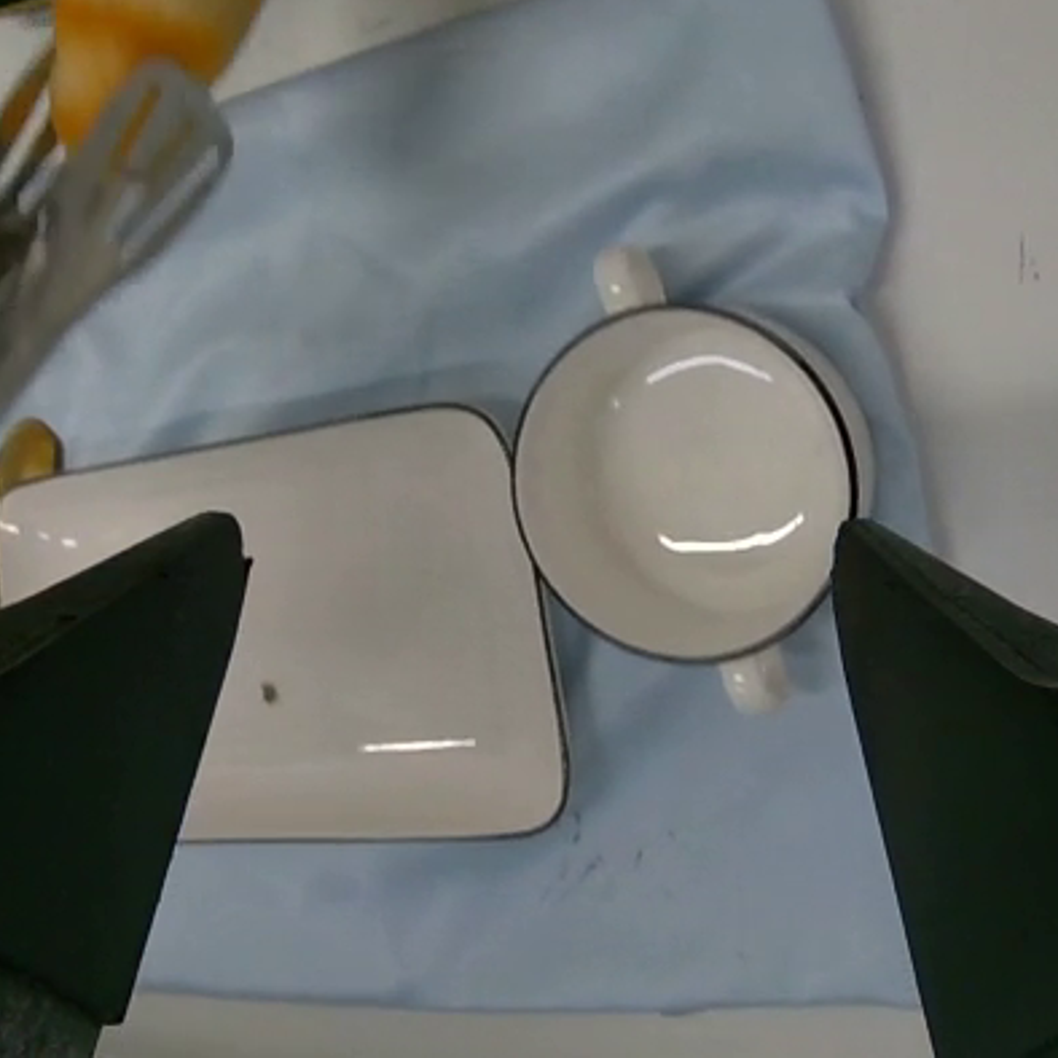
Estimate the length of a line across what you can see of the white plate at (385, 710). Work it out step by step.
Actual size: about 15.1 cm
Edge pixels: (243, 444), (317, 835)
Size in the image = sqrt((317 - 243)^2 + (835 - 444)^2) = 398 px
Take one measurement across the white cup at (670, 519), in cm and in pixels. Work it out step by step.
Actual size: about 10.8 cm
Edge pixels: (607, 638), (774, 325)
Size in the image = sqrt((774 - 607)^2 + (638 - 325)^2) = 355 px
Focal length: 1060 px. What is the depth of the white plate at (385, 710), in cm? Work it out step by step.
Distance from the camera = focal length * actual size / size in the image = 1060 * 15.1 / 398 = 40.2 cm
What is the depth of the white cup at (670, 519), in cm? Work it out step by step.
Distance from the camera = focal length * actual size / size in the image = 1060 * 10.8 / 355 = 32.2 cm
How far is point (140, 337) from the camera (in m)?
0.44
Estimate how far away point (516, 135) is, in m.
0.37
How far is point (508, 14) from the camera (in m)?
0.37
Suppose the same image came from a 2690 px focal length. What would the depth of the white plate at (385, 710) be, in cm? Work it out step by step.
Distance from the camera = focal length * actual size / size in the image = 2690 * 15.1 / 398 = 102.1 cm
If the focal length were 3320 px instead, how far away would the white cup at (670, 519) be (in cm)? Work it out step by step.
Distance from the camera = focal length * actual size / size in the image = 3320 * 10.8 / 355 = 101.0 cm
